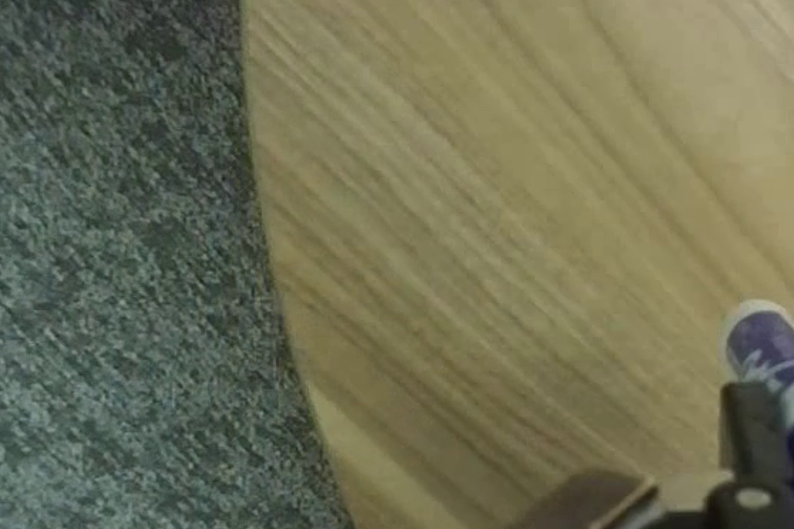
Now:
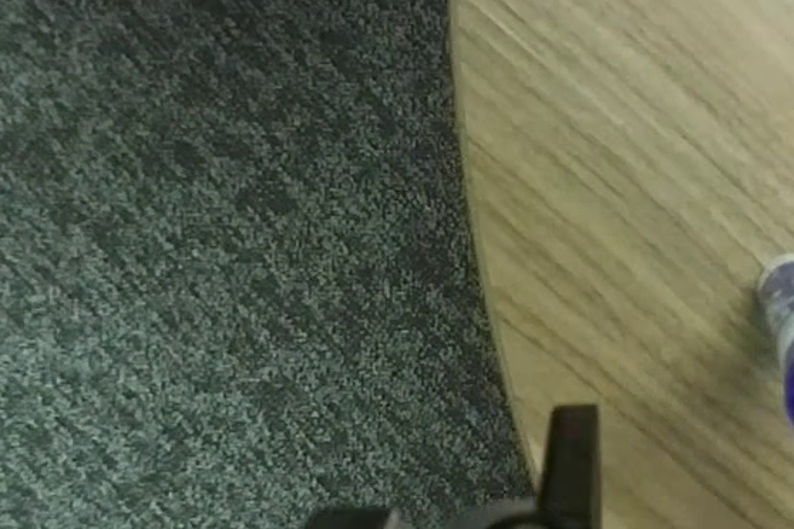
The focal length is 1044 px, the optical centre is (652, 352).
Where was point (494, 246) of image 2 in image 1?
[279, 231]
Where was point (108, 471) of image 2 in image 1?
[2, 296]
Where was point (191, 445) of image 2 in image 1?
[83, 278]
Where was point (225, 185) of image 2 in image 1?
[113, 28]
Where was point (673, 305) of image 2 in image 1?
[421, 288]
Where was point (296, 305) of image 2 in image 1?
[185, 152]
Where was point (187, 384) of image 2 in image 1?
[77, 220]
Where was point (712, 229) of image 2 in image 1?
[451, 234]
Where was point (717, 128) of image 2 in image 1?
[456, 157]
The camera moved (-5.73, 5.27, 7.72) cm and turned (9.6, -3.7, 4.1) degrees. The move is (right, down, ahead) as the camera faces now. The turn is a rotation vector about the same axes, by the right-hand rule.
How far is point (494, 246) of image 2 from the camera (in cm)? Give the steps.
Match in image 1: (279, 231)
Lens distortion: small
With the camera's turn undone = (279, 231) rotated by (-9.6, 3.7, -4.1) degrees = (353, 431)
Parallax in y = 431 - 246 = 185 px
Pixels from centre = 431 - 352 = 79 px
Depth = (focal length · move down - pixels from centre · move ahead) / parallax = (1044 · 5.27 - 79 · 7.72) / 185 = (5501.88 - 609.88) / 185 = 4892 / 185 = 26.4 cm
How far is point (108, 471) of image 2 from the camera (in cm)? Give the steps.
Match in image 1: (2, 296)
Lens distortion: small
With the camera's turn undone = (2, 296) rotated by (-9.6, 3.7, -4.1) degrees = (91, 513)
Parallax in y = 513 - 471 = 42 px
Pixels from centre = 513 - 352 = 161 px
Depth = (focal length · move down - pixels from centre · move ahead) / parallax = (1044 · 5.27 - 161 · 7.72) / 42 = (5501.88 - 1242.92) / 42 = 4258.96 / 42 = 101.4 cm
